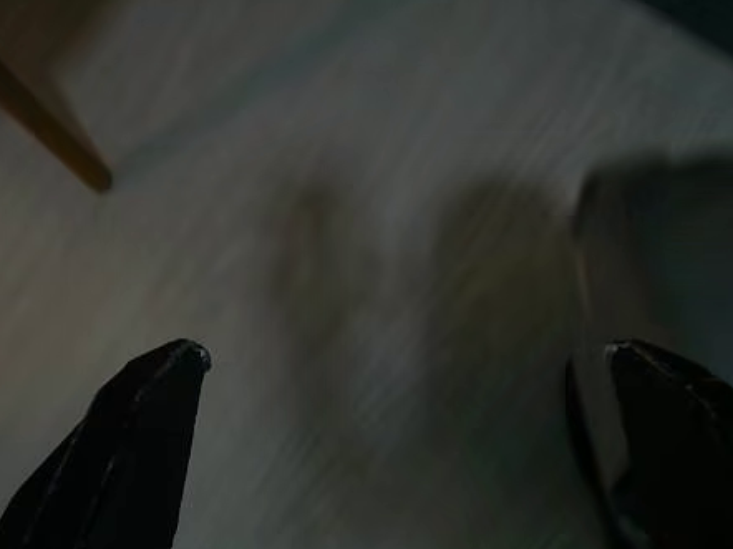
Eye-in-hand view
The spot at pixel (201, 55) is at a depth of 51.9 centimetres.
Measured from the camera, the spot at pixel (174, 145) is 50.6 centimetres away.
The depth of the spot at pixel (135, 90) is 51.4 centimetres.
